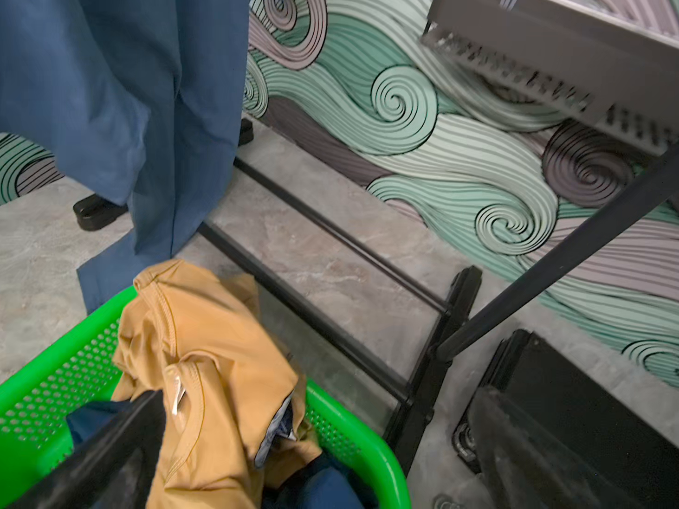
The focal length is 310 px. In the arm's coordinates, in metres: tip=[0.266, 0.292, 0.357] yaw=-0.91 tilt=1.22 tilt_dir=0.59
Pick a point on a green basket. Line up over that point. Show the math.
Green basket: at (8, 442)
Spot straight below the gripper: (262, 492)
Gap right in the picture ~ -0.244 m
Gap up in the picture ~ 0.035 m
Picture right, in the arm's axes = (cos(yaw), sin(yaw)) = (cos(-0.91), sin(-0.91)) = (0.614, -0.790)
Picture up, in the arm's axes = (-sin(yaw), cos(yaw)) = (0.790, 0.614)
Move = gap right * picture right + gap up * picture up = -0.244 * (0.614, -0.790) + 0.035 * (0.790, 0.614) = (-0.122, 0.214) m
Goal = tip + move = (0.266, 0.292) + (-0.122, 0.214) = (0.144, 0.506) m
Length of the move = sqrt((-0.122)**2 + 0.214**2) = 0.246 m
Lined up to begin with (within 0.02 m)? 0.246 >= 0.02, so no
